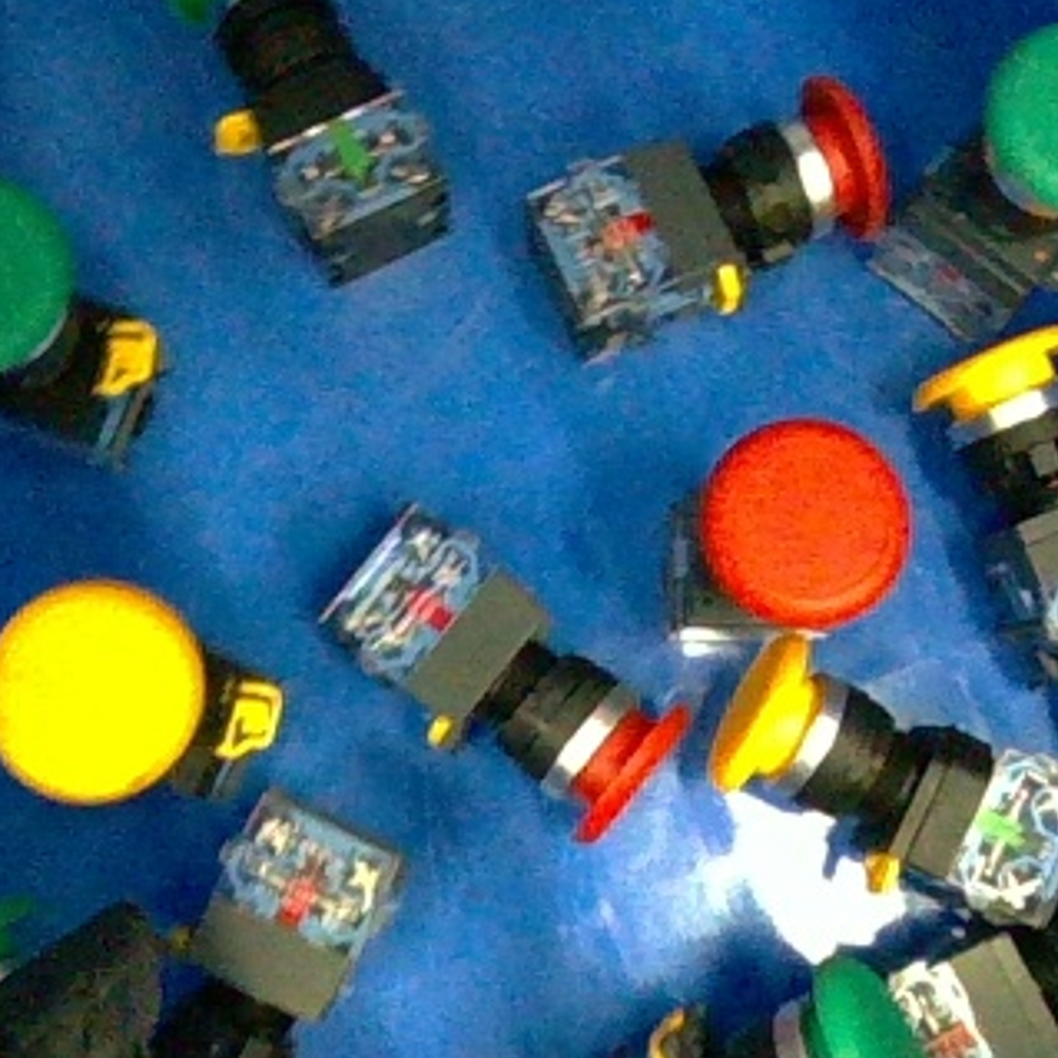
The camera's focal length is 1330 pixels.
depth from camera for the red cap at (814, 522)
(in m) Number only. 0.237
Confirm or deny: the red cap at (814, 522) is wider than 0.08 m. No.
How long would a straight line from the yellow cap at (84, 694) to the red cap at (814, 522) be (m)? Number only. 0.132
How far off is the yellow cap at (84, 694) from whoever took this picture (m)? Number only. 0.230
